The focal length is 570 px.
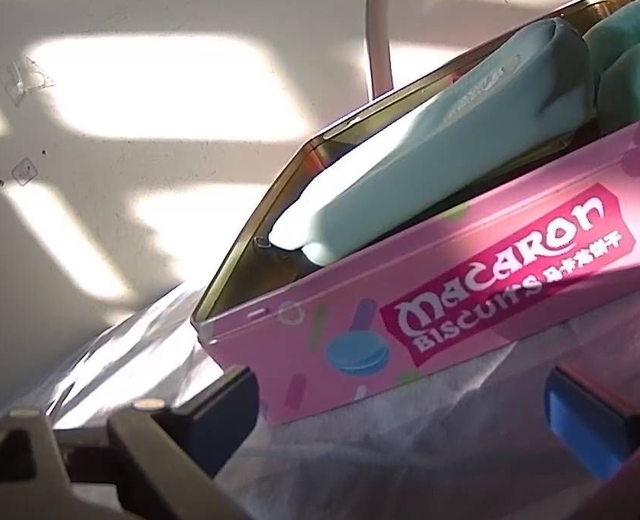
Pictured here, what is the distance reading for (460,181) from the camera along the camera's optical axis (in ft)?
0.875

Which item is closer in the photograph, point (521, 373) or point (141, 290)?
point (521, 373)

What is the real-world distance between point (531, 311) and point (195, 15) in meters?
0.443

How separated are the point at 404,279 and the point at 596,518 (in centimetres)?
16.9

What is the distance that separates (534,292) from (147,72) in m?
0.463

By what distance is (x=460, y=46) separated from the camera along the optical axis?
51.8cm

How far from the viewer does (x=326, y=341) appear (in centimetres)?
25.0

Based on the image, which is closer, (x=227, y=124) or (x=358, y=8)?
(x=358, y=8)

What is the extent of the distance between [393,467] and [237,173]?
423 mm

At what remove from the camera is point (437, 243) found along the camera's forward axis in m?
0.214

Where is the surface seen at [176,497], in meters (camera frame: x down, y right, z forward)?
(0.031, -0.020, 0.069)

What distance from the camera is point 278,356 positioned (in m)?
0.261

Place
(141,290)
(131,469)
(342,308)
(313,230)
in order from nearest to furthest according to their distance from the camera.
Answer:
1. (131,469)
2. (342,308)
3. (313,230)
4. (141,290)

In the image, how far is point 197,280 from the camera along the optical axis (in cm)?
60.9

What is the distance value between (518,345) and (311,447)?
10.8 centimetres

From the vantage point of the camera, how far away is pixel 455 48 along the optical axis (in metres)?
0.519

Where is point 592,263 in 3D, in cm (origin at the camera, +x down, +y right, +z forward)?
(0.2, 10.7, 20.7)

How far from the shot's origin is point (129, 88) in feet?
1.791

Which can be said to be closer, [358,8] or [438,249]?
[438,249]

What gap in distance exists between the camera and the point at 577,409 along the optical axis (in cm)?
10.9

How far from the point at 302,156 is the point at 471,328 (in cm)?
29.7

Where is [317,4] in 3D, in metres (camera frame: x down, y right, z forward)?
(-0.243, -0.008, 0.506)

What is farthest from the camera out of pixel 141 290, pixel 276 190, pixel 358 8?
pixel 141 290
